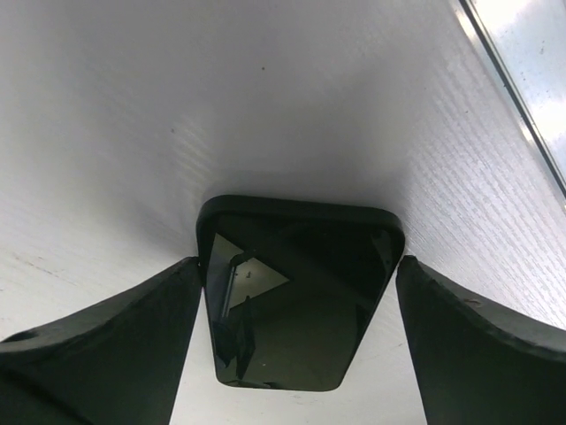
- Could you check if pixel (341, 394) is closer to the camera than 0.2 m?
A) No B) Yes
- A)
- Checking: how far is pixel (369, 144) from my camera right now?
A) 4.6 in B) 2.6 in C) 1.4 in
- A)
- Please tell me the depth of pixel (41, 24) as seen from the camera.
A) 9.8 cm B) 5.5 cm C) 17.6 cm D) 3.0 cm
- A)
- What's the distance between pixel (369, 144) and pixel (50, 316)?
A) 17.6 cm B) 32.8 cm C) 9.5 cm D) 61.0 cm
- A)
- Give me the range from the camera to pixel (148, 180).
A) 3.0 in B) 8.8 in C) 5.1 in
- C)
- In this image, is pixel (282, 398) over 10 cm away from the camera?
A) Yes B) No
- A)
